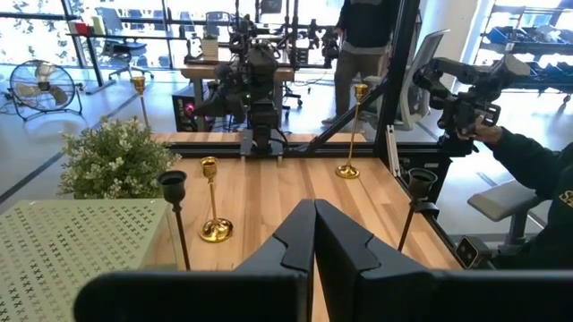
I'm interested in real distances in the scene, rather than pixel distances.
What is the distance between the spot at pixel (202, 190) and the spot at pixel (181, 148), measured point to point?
10.1 inches.
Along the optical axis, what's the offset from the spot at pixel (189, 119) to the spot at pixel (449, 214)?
-37.7 inches.
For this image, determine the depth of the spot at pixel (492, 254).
19.9 inches.
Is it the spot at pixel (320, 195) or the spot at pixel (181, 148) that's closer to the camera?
The spot at pixel (320, 195).
